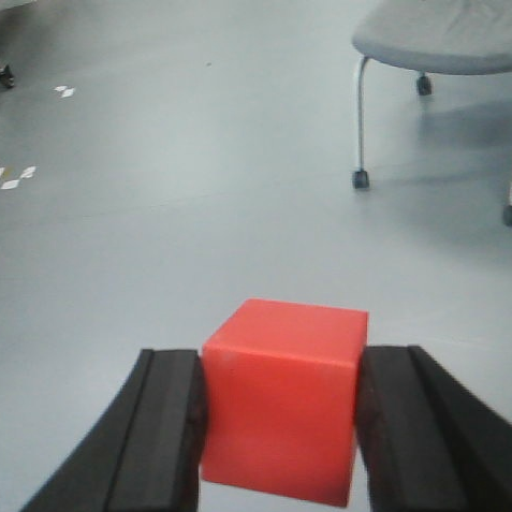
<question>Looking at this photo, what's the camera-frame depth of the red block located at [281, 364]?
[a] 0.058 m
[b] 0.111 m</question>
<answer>b</answer>
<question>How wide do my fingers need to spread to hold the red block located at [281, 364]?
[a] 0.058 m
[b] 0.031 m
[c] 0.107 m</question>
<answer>b</answer>
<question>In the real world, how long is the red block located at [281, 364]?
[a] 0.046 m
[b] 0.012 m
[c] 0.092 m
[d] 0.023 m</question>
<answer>a</answer>
